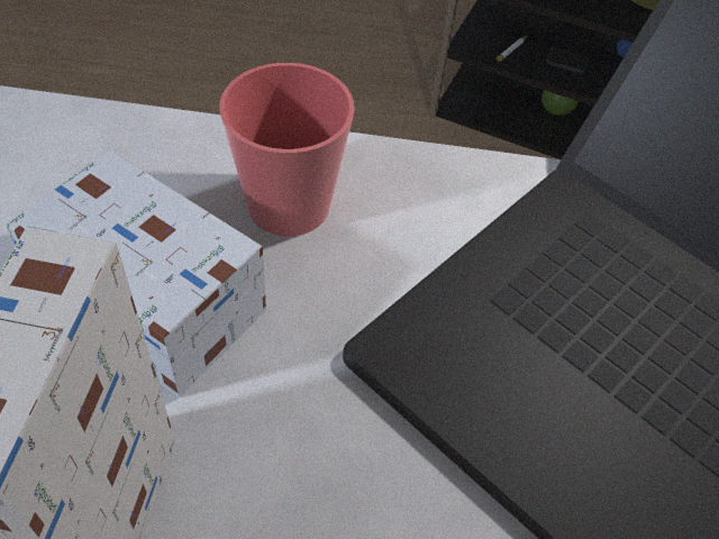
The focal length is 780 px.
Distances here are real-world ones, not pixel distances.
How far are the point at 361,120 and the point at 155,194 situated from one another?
1174mm

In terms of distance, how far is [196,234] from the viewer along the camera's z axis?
0.449 meters

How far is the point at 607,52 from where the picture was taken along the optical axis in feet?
4.997

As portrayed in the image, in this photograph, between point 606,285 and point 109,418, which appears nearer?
point 109,418

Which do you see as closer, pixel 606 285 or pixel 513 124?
pixel 606 285

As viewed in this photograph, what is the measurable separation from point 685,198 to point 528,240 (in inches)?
4.34

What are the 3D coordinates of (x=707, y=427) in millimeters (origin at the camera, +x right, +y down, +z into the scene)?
(203, 92, 455)

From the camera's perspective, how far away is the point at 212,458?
0.437 metres

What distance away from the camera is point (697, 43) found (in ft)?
1.681

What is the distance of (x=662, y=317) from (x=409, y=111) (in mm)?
1187

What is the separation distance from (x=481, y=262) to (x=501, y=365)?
79 millimetres

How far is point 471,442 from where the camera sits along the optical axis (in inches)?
17.34

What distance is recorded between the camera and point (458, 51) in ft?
4.912

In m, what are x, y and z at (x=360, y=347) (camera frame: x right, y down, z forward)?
(0.000, 0.048, 0.474)

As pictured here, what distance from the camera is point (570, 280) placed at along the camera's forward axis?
0.514 m

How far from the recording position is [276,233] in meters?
0.536
